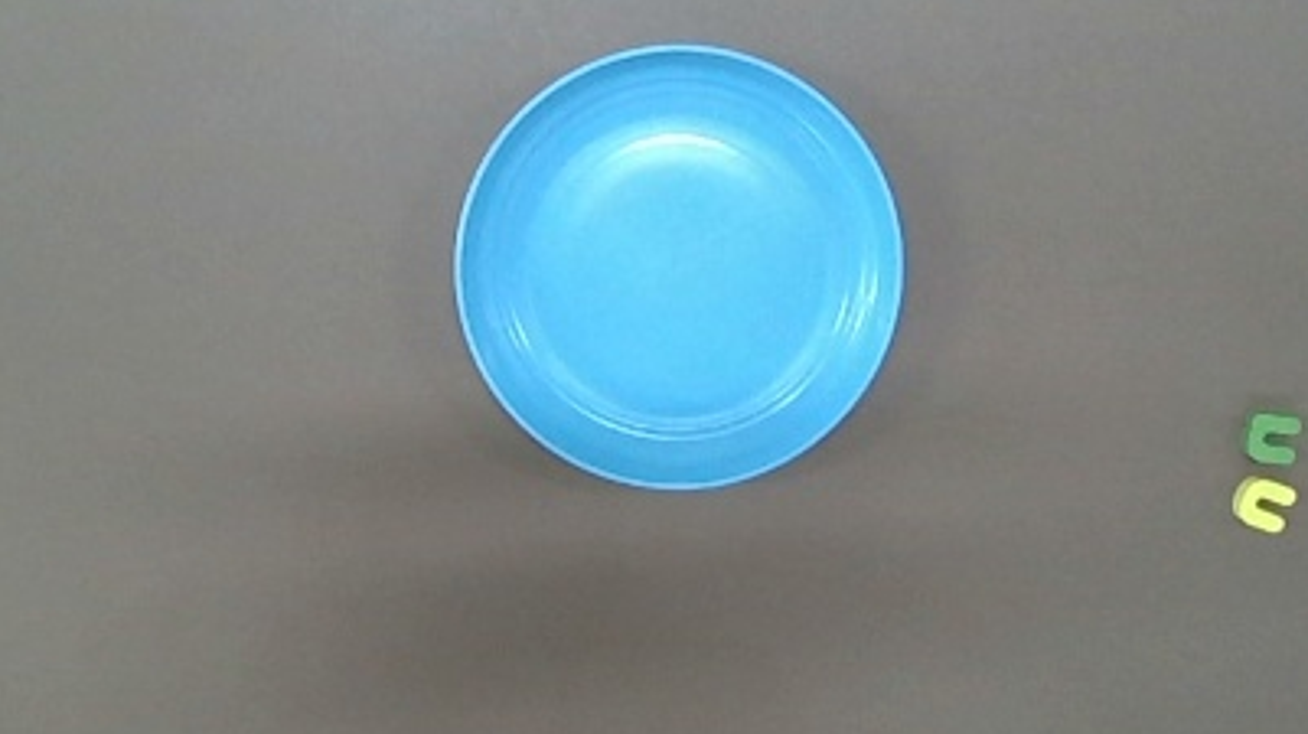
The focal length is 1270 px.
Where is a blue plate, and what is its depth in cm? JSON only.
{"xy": [680, 233], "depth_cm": 57.6}
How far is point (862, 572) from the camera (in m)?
0.605
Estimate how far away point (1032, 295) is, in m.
0.586
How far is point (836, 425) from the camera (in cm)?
59.4
